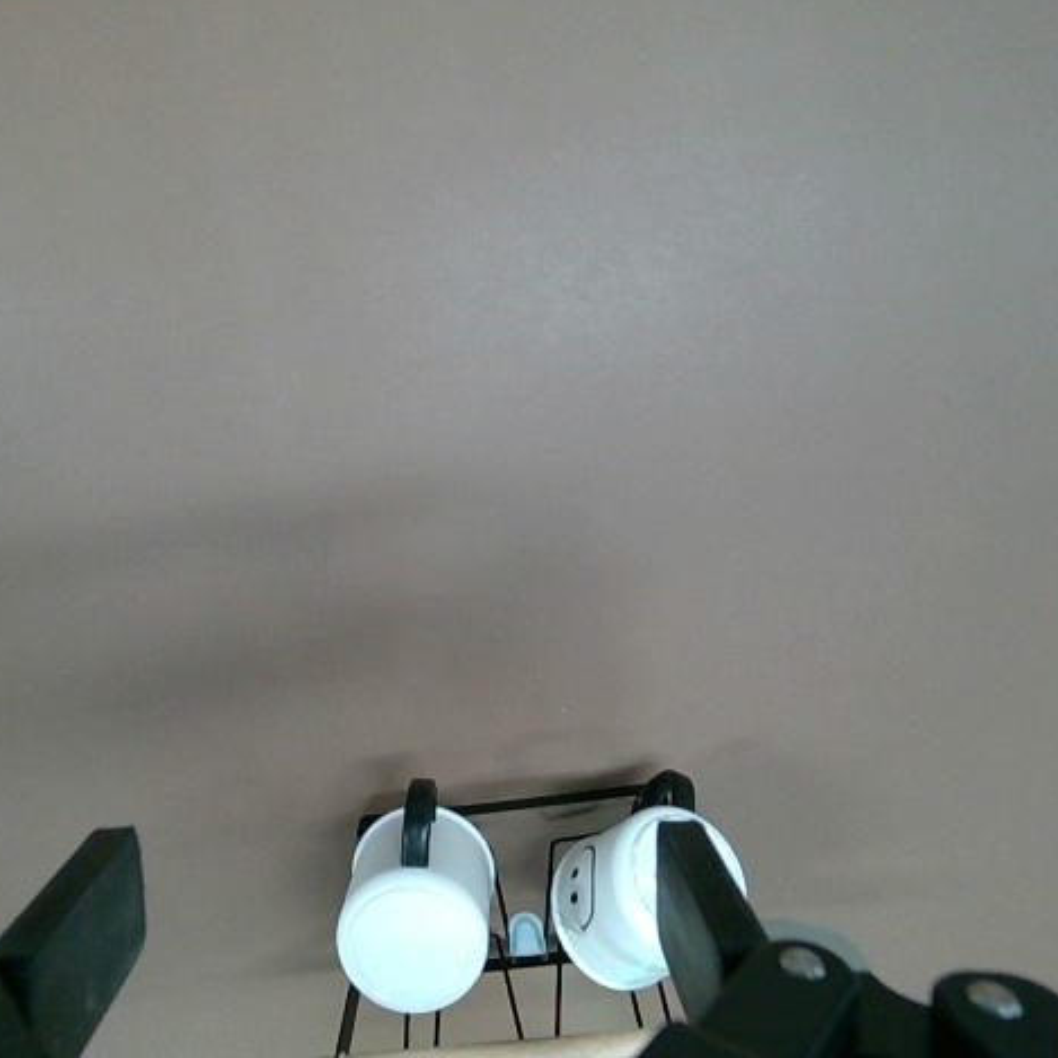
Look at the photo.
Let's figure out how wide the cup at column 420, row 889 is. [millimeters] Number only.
81

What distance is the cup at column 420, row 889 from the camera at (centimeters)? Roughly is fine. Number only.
49

